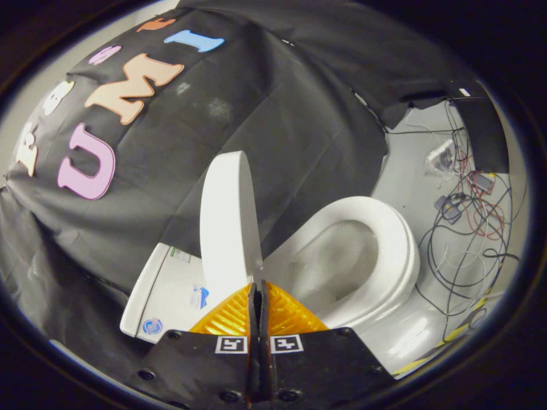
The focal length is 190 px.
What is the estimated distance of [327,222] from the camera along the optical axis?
40.6 centimetres

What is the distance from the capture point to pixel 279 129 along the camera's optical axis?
68.6 centimetres

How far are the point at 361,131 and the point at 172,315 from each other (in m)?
1.06

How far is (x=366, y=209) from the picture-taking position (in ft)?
1.07

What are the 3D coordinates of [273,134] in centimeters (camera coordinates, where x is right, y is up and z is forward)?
(0.4, 31.5, 68.2)

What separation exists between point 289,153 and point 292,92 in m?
0.34

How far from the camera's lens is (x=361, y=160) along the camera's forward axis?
79.6 centimetres

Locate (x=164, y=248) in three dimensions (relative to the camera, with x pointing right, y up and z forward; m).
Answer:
(-0.293, -0.133, 0.430)

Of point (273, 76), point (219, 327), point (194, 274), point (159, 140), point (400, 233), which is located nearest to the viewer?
point (219, 327)

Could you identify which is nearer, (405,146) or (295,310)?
(295,310)

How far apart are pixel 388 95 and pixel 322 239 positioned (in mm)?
1123

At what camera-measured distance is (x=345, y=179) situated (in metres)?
0.80

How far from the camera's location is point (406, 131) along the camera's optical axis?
794 mm

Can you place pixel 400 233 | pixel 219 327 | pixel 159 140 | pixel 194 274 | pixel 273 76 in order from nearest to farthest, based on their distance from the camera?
pixel 219 327 → pixel 400 233 → pixel 194 274 → pixel 159 140 → pixel 273 76

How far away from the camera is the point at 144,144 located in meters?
0.51

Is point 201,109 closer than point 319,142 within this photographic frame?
Yes

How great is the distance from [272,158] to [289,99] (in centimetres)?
32.7

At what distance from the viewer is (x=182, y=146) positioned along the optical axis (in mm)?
571

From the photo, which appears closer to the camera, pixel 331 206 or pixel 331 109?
pixel 331 206

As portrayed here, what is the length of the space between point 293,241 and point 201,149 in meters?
0.47

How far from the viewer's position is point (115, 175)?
0.49 m

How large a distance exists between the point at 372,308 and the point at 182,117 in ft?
2.57

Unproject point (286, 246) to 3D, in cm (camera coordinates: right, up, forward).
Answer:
(3.3, -11.9, 45.4)
